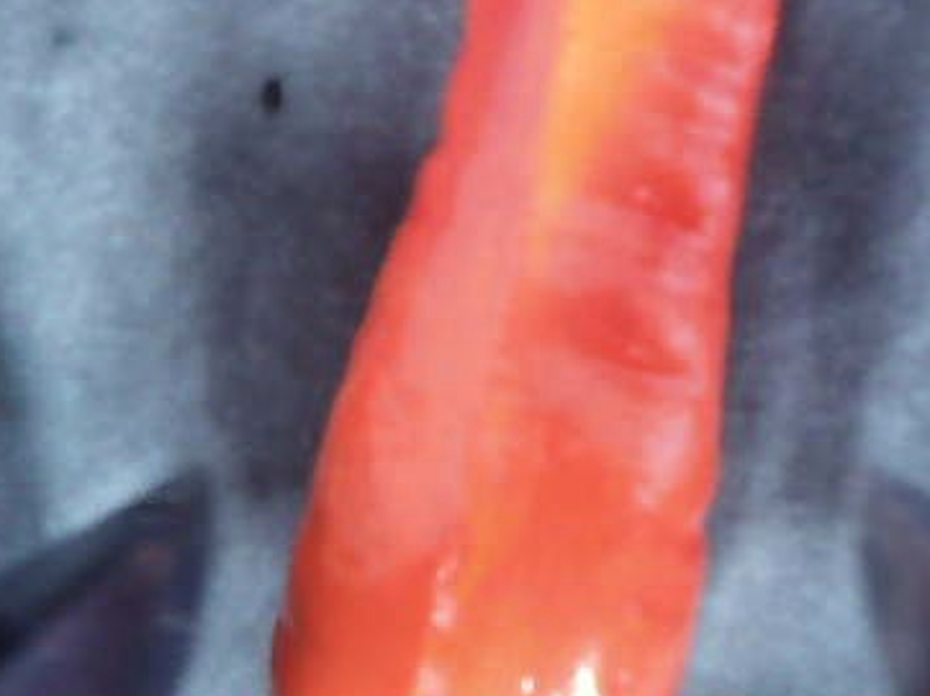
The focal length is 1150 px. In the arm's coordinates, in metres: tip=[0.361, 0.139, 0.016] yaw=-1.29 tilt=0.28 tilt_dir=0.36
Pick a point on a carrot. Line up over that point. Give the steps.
Carrot: pixel (558, 281)
Going straight down, the gripper lands at: (538, 497)
Gap right in the picture: about 0.002 m
Gap up in the picture: about 0.028 m
Picture right, in the arm's axes = (cos(yaw), sin(yaw)) = (cos(-1.29), sin(-1.29)) = (0.277, -0.961)
Picture up, in the arm's axes = (-sin(yaw), cos(yaw)) = (0.961, 0.277)
Move = gap right * picture right + gap up * picture up = 0.002 * (0.277, -0.961) + 0.028 * (0.961, 0.277) = (0.027, 0.006) m
New position = tip + move = (0.361, 0.139) + (0.027, 0.006) = (0.388, 0.145) m
Distance to move = sqrt(0.027^2 + 0.006^2) = 0.028 m
Lined up before moving (within 0.02 m)? 0.028 >= 0.02, so no
